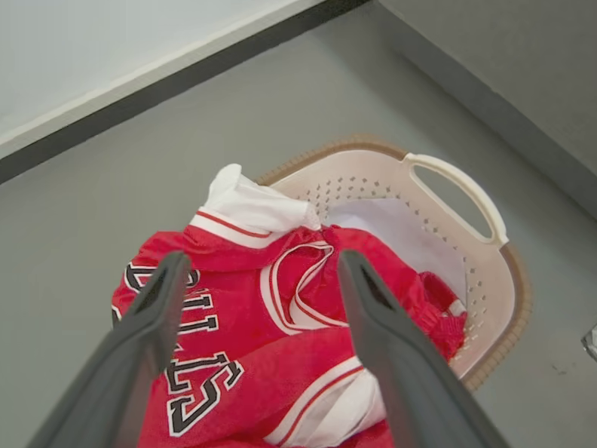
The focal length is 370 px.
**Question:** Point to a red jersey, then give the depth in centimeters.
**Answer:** (x=240, y=321), 32.7 cm

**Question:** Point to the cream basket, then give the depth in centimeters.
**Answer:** (x=481, y=277), 35.5 cm

